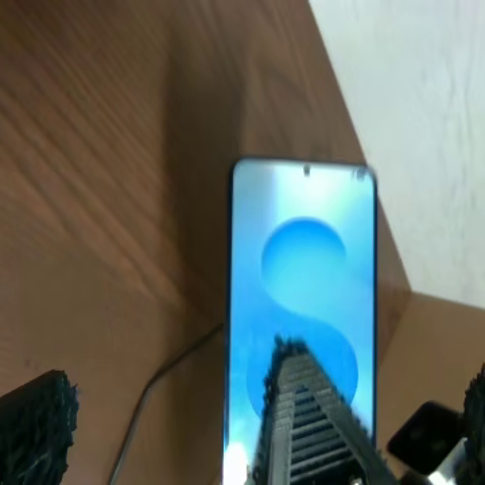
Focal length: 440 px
The lateral move that lines the hand up with the phone seen at column 303, row 202 is 1.4 cm to the right.
Along the tool axis, the phone seen at column 303, row 202 sits beyond the tool tip by 12.7 cm.
